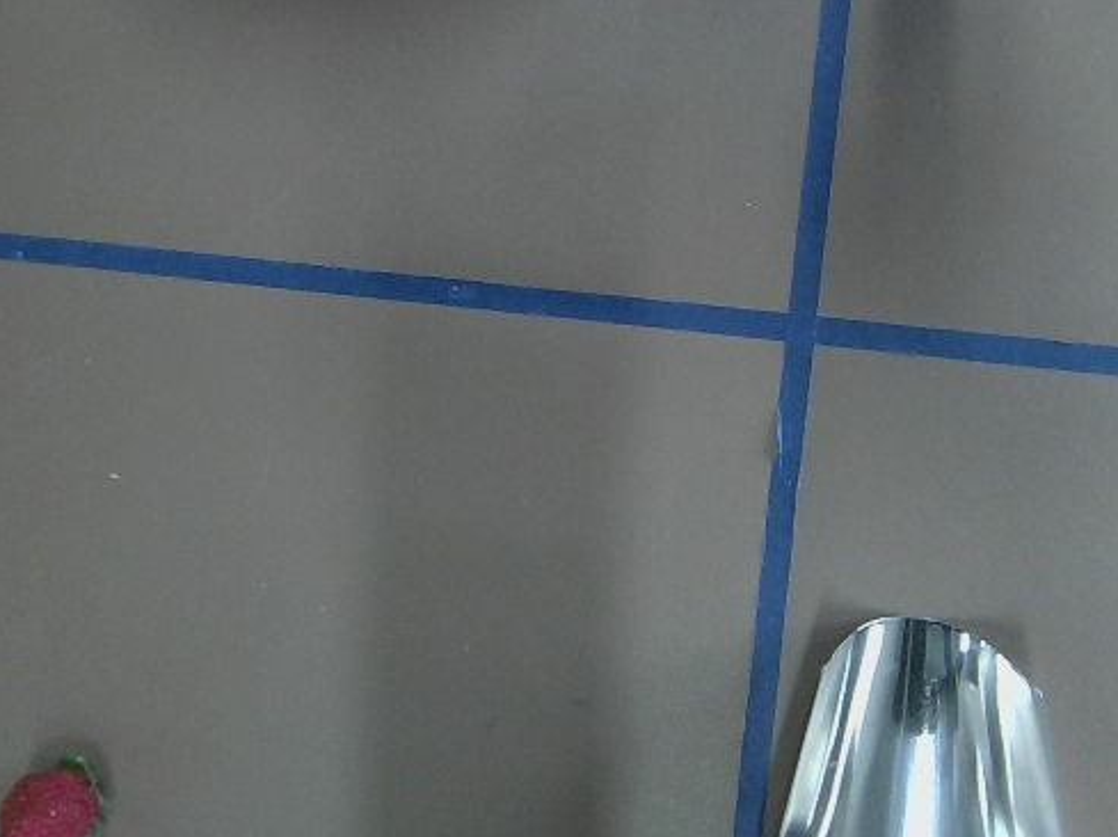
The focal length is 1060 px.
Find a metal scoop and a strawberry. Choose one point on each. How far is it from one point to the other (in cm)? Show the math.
Metal scoop: at (922, 776), depth ≈ 34.1 cm
Strawberry: at (53, 810), depth ≈ 35.8 cm
Gap across the image ≈ 29.1 cm
Depth gap = 35.8 − 34.1 = 1.7 cm
Total distance = √(gap across the image² + depth gap²) = √(29.1² + 1.7²) = 29.1 cm
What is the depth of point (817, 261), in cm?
36.6
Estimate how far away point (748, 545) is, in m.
0.366
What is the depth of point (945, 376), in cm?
36.1
